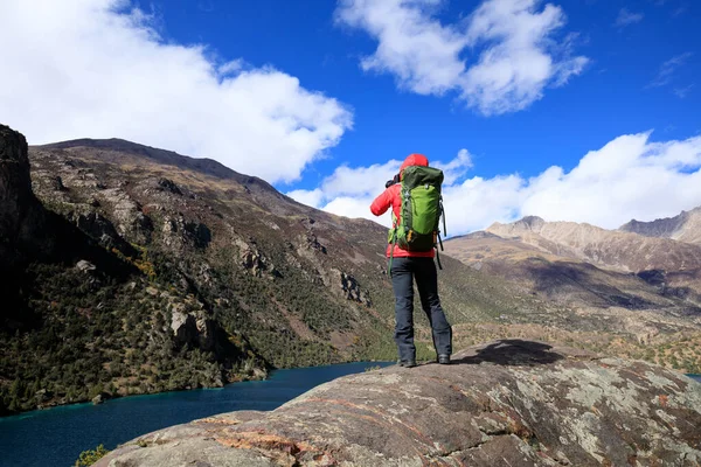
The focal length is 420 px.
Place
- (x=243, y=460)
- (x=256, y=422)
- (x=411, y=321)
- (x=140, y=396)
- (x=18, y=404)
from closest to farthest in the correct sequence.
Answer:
(x=243, y=460), (x=256, y=422), (x=411, y=321), (x=18, y=404), (x=140, y=396)

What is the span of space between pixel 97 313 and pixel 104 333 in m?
4.88

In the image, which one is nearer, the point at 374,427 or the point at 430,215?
the point at 374,427

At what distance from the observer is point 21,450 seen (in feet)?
142

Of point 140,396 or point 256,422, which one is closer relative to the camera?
point 256,422

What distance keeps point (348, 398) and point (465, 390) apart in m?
1.63

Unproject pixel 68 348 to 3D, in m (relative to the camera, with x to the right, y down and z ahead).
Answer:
(-45.12, 18.40, 66.81)

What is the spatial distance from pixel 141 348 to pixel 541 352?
83.6 metres

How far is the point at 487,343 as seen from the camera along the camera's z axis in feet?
30.3

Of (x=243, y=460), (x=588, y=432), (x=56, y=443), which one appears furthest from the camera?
(x=56, y=443)

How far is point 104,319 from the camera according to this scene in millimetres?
76562

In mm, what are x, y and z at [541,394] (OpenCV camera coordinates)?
(2756, 2318, 6027)

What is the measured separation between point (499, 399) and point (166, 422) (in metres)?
59.6

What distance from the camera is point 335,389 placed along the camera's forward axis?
5262mm

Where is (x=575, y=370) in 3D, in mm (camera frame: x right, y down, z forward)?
(3743, 2285, 6953)

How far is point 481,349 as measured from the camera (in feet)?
27.9

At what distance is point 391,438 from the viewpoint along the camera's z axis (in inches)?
151

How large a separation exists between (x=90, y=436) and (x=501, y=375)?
55224mm

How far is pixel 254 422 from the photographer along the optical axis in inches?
154

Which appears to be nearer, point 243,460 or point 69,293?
point 243,460

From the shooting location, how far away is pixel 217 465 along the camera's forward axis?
296 cm

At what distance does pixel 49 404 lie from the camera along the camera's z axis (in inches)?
2335

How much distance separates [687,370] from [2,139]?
13380cm
